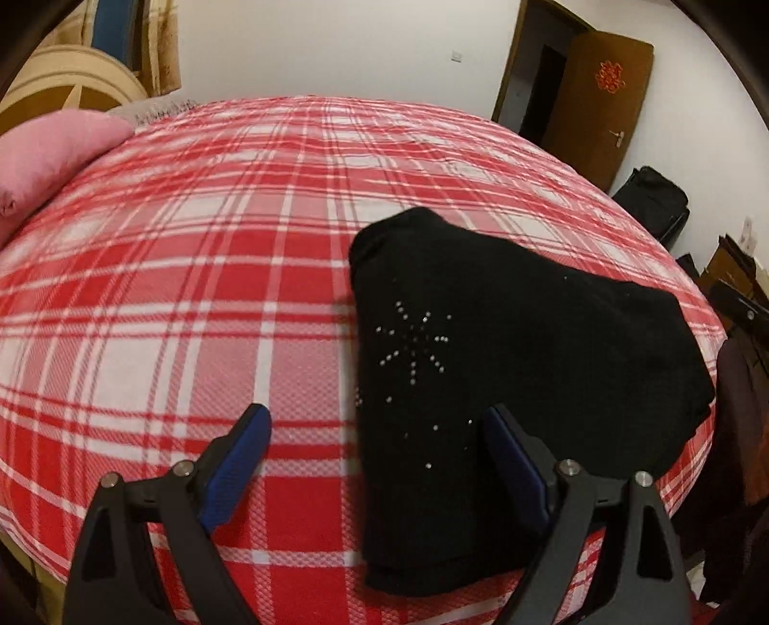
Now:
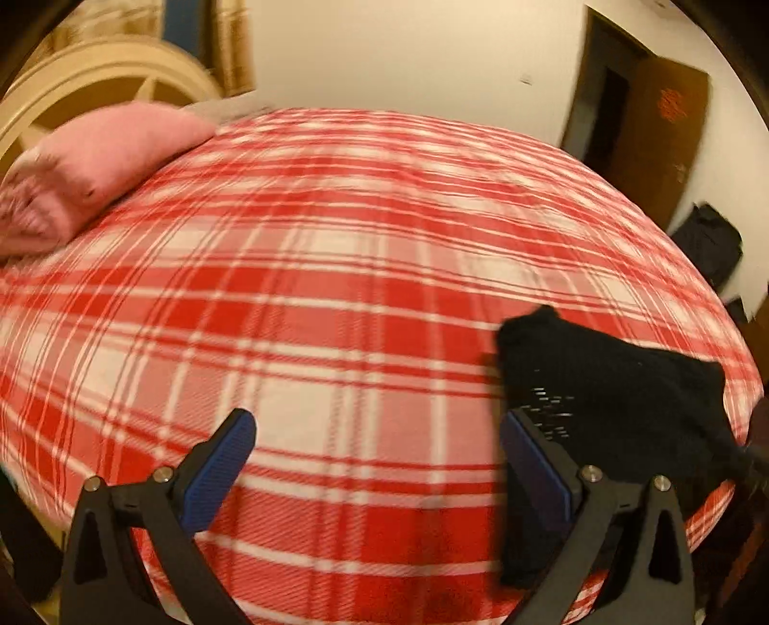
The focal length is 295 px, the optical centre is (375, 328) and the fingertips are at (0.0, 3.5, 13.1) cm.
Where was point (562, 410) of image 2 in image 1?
[435, 333]
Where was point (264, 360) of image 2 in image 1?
[109, 324]
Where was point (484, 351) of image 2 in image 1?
[337, 288]
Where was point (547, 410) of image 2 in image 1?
[409, 333]
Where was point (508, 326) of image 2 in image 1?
[362, 237]
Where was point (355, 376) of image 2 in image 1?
[180, 327]
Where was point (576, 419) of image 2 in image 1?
[459, 347]
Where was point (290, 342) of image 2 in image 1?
[132, 303]
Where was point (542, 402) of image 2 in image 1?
[402, 322]
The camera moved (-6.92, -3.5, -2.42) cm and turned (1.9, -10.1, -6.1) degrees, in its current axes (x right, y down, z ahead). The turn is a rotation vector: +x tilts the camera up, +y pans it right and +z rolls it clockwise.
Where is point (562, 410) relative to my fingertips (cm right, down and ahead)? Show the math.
Match in image 1: (435, 333)
Lens distortion: too large to triangulate
Estimated depth: about 14.1 cm
Right of the camera: about 10.8 cm
Down from the camera: about 4.8 cm
Offset = (right, down, depth) - fingertips = (10.8, 4.8, 14.1) - (0.0, 3.5, 13.1) = (10.8, 1.3, 1.0) cm
Between the fingers? no
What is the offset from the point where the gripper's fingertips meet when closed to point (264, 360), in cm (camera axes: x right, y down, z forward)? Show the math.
Match in image 1: (109, 324)
Lens distortion: too large to triangulate
Estimated depth: about 17.9 cm
Right of the camera: about -7.1 cm
Down from the camera: about 2.1 cm
Offset = (right, down, depth) - fingertips = (-7.1, 2.1, 17.9) - (0.0, 3.5, 13.1) = (-7.1, -1.4, 4.8) cm
Between the fingers? no
